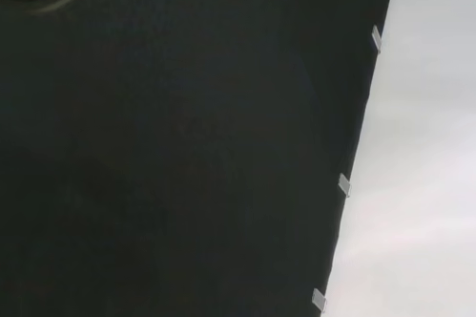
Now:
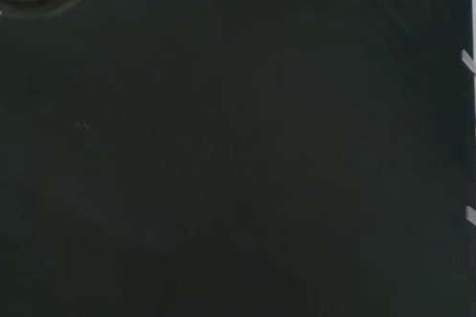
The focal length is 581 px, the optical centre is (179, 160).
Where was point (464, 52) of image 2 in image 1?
[375, 27]
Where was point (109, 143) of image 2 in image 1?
[18, 31]
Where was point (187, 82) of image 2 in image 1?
out of view
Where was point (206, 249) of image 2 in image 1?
[100, 167]
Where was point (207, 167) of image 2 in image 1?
[118, 83]
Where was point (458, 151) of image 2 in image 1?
[346, 121]
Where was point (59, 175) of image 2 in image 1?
out of view
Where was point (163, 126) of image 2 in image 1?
[81, 28]
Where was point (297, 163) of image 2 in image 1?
[205, 100]
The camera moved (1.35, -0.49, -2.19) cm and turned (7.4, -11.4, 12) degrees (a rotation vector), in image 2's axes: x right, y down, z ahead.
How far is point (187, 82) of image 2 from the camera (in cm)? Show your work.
Same point in image 1: out of view, so can't triangulate
Depth: about 46.6 cm
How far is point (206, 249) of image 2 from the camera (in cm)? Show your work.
Same point in image 1: (100, 167)
Lens distortion: small
Without the rotation = (100, 167) rotated by (-7.4, 11.4, -12) degrees = (226, 246)
Disparity in x = 226 - 206 = 20 px
Pixels from centre = 226 - 179 = 47 px
Depth = (focal length * move right - pixels from centre * move ahead) / disparity = (581 * 1.35 - 47 * (-2.19)) / 20 = (784.35 - (-102.93)) / 20 = 887.28 / 20 = 44.4 cm
